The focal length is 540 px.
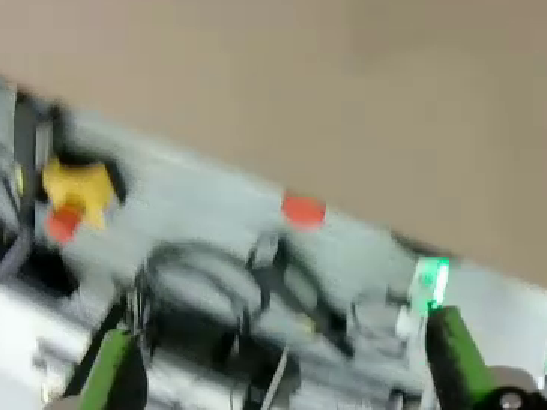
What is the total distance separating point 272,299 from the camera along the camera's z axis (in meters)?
0.755

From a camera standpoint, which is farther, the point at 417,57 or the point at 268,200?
the point at 268,200

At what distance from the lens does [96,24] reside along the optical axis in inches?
12.04

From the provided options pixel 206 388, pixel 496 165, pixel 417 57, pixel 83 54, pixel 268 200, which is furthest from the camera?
pixel 206 388

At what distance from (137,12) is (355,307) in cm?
50.6

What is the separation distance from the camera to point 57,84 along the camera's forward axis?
35.8 cm

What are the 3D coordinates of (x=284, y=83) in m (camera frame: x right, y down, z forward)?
(0.006, -0.068, 0.298)

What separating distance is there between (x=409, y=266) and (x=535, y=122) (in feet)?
1.202

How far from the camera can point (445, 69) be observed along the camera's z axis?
25.7cm

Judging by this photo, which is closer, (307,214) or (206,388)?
(307,214)

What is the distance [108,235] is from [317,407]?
495 mm

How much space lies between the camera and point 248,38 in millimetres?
282

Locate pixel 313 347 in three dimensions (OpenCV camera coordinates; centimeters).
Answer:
(6.1, 22.4, 82.6)

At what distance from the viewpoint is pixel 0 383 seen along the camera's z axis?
241.0 cm

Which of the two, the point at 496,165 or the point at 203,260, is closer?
the point at 496,165

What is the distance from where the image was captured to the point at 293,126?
320mm

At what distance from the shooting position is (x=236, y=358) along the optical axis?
89.1 cm

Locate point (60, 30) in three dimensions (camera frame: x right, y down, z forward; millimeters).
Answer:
(-138, -111, 319)

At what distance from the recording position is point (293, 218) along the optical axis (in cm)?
45.3

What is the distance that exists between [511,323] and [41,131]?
55.9 cm

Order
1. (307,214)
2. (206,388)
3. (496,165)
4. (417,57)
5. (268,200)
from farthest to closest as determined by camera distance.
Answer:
(206,388), (268,200), (307,214), (496,165), (417,57)

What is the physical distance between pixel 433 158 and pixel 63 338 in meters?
0.793

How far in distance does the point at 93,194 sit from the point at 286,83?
0.408 metres
